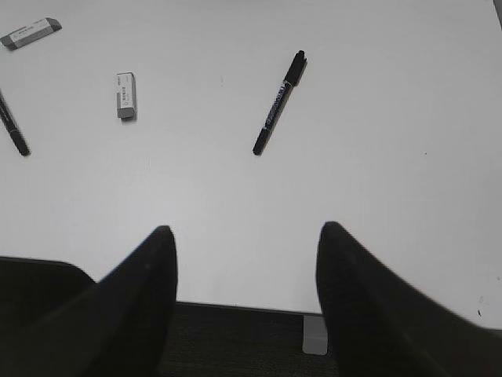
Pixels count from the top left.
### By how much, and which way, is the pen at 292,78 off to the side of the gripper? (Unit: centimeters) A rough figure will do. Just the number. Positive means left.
-5

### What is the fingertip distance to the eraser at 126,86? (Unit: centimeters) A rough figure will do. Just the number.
32

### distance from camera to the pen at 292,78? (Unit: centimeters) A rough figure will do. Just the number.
40

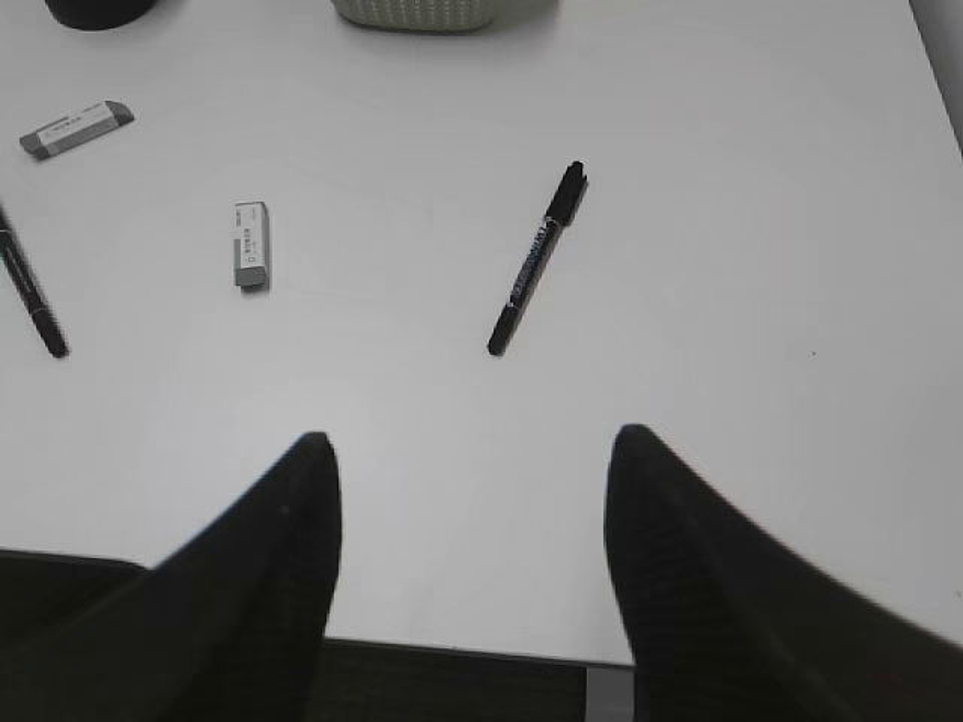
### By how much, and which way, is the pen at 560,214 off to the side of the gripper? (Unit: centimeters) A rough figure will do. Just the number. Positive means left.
-5

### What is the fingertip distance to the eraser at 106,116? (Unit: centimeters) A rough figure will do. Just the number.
43

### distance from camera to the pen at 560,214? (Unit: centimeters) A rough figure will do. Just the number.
41

